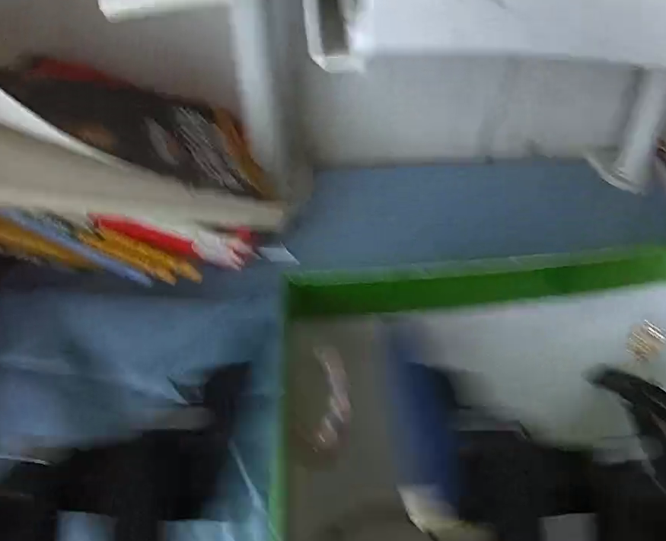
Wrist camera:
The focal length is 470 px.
The depth at the striped blue cloth at [81, 377] is 25.7 cm.
The range offset of the point at [374, 485] beyond the point at [489, 49] is 12.8 cm.
By my estimate, the point at [519, 322] is 24.6 cm from the camera.
The point at [258, 314] appears at a camera distance of 29.5 cm.
The vector from the striped blue cloth at [81, 377] to the point at [489, 49] has a length of 28.0 cm.
The point at [656, 25] has a depth from the camera of 7.8 cm.
The point at [656, 25] and the point at [616, 264] sit about 18.1 cm from each other.
Between the point at [616, 264] and the point at [476, 142], the more distant from the lens is the point at [476, 142].
